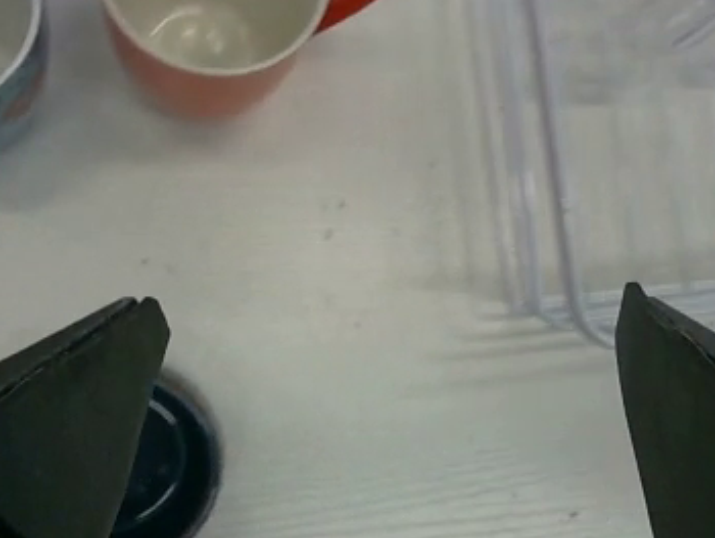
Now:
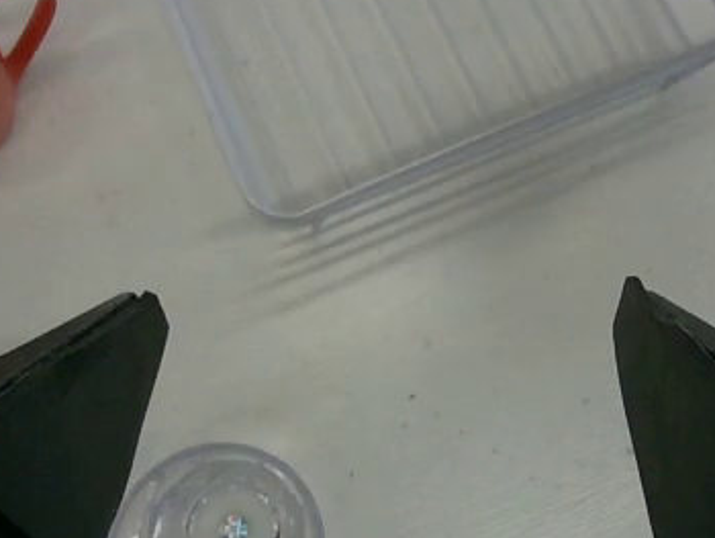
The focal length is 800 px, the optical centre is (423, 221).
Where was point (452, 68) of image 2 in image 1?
[691, 187]
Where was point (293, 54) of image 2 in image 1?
[550, 117]
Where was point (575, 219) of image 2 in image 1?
out of view
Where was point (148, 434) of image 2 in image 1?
[306, 478]
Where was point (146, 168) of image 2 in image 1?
[378, 189]
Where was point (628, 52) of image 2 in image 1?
out of view
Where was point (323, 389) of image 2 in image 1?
[489, 482]
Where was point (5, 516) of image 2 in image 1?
on the gripper
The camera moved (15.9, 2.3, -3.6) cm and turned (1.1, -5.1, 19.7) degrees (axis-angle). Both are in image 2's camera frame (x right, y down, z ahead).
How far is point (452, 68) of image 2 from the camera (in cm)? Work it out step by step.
Same point in image 1: (691, 187)
Lens distortion: small
Corrected for the turn = (691, 187) rotated by (-1.1, 5.1, -19.7) degrees = (745, 98)
Disparity in x = 745 − 452 = 293 px
Pixels from centre = 745 − 423 = 322 px
Depth = (focal length × move right − pixels from centre × move ahead) ÷ disparity = (800 × 15.9 − 322 × (-3.6)) ÷ 293 = (12720 − (-1159.2)) ÷ 293 = 13879.2 ÷ 293 = 47.4 cm
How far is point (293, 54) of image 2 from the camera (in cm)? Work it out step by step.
Same point in image 1: (550, 117)
Lens distortion: small
Corrected for the turn = (550, 117) rotated by (-1.1, 5.1, -19.7) degrees = (582, 81)
Disparity in x = 582 − 293 = 289 px
Pixels from centre = 582 − 423 = 159 px
Depth = (focal length × move right − pixels from centre × move ahead) ÷ disparity = (800 × 15.9 − 159 × (-3.6)) ÷ 289 = (12720 − (-572.4)) ÷ 289 = 13292.4 ÷ 289 = 46.0 cm
